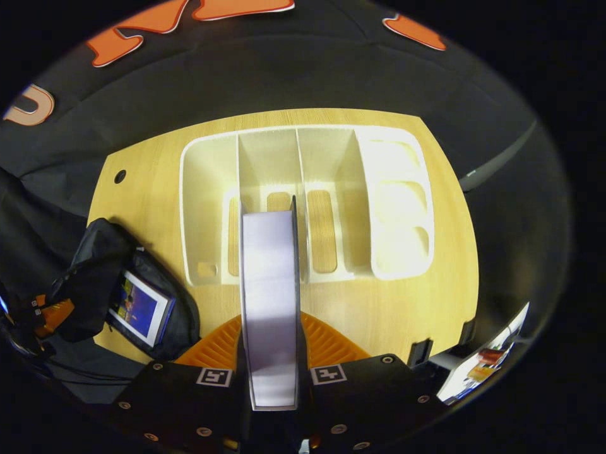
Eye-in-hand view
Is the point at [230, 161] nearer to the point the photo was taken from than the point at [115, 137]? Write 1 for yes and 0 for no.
1
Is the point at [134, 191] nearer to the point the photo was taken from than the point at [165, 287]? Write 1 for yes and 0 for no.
0
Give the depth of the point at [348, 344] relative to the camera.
The depth of the point at [348, 344] is 90 mm.
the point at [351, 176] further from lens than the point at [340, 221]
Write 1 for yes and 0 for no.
0
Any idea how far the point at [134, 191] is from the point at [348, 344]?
The vector from the point at [134, 191] to the point at [348, 344] has a length of 626 mm.
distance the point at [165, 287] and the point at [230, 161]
Measured in 3D, the distance from the point at [165, 287] to the point at [230, 161] is 307 mm.
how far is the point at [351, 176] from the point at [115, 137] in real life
In the real scene, the point at [115, 137] and the point at [351, 176] are separated by 690 mm, point to point.
